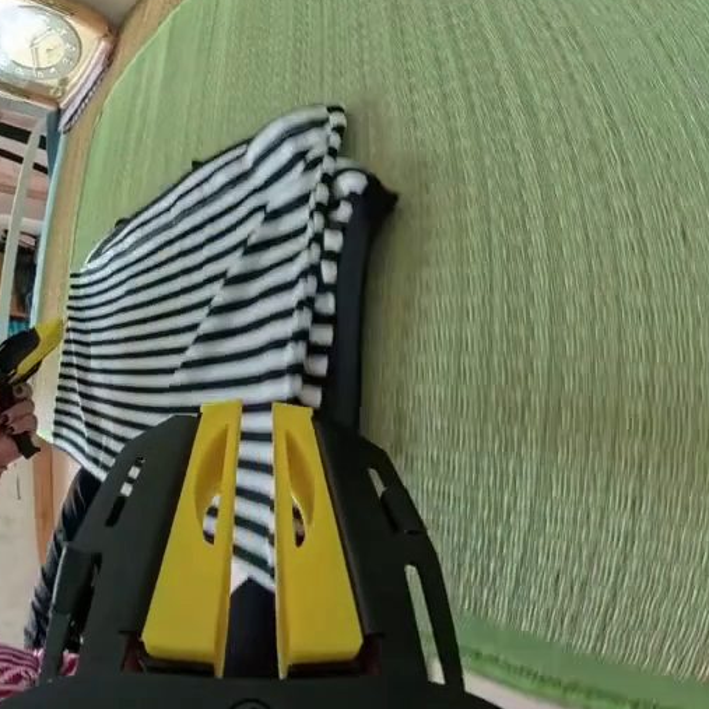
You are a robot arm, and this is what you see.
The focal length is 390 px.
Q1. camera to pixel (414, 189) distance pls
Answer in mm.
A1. ~197mm

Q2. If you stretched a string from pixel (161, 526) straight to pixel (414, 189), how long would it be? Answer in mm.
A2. ~190mm

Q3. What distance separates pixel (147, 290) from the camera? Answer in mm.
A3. ~344mm

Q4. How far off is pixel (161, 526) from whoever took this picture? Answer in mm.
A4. ~67mm

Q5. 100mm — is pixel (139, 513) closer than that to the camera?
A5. Yes

